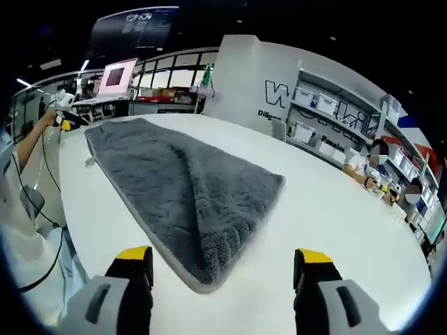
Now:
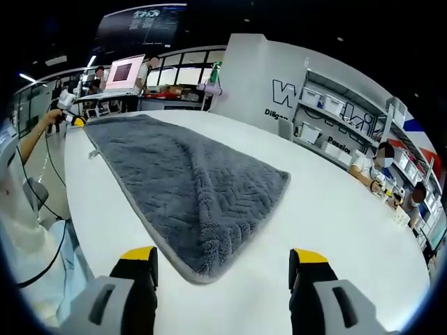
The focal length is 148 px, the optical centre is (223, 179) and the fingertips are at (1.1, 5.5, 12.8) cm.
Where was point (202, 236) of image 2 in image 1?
[201, 246]
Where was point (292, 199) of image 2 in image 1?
[287, 202]
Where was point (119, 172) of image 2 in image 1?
[118, 182]
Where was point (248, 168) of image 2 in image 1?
[243, 172]
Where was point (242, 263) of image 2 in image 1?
[242, 269]
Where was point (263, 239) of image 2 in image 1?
[260, 243]
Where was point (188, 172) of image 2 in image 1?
[185, 178]
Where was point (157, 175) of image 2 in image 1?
[156, 183]
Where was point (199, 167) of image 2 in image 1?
[195, 173]
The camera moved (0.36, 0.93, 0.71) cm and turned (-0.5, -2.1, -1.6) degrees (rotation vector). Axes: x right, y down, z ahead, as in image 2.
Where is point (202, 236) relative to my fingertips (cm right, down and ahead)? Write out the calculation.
Same point in image 1: (201, 246)
Lens distortion: small
Corrected for the turn = (201, 246) rotated by (0.5, 2.1, 1.6) degrees = (205, 244)
Shift in y = 244 - 236 = 8 px, too small to triangulate
Depth by eye: about 14.9 cm
Right of the camera: about -2.3 cm
Down from the camera: about 6.1 cm
Offset = (right, down, depth) - fingertips = (-2.3, 6.1, 14.9) - (1.1, 5.5, 12.8) = (-3.4, 0.6, 2.1) cm
Between the fingers? no
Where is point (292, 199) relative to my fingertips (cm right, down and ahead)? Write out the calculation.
Same point in image 1: (287, 202)
Lens distortion: small
Corrected for the turn = (287, 202) rotated by (0.5, 2.1, 1.6) degrees = (293, 203)
Shift in y = 203 - 199 = 4 px, too small to triangulate
Depth by eye: about 27.6 cm
Right of the camera: about 14.1 cm
Down from the camera: about 4.2 cm
Offset = (right, down, depth) - fingertips = (14.1, 4.2, 27.6) - (1.1, 5.5, 12.8) = (13.0, -1.3, 14.8) cm
Between the fingers? no
